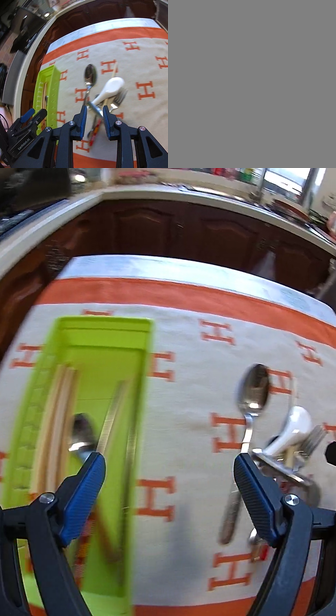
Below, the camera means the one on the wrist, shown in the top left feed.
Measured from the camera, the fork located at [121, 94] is 17.5 cm away.
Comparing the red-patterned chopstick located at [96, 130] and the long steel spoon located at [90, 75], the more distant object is the long steel spoon.
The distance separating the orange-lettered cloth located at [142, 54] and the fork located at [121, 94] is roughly 14.0 cm.
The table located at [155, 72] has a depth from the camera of 14.3 cm.
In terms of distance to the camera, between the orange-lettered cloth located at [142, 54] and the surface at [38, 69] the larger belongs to the surface at [38, 69].
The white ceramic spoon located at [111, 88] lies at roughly 17.6 cm from the camera.
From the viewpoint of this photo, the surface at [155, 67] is 14.5 cm away.
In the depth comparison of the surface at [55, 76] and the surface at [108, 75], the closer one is the surface at [108, 75].
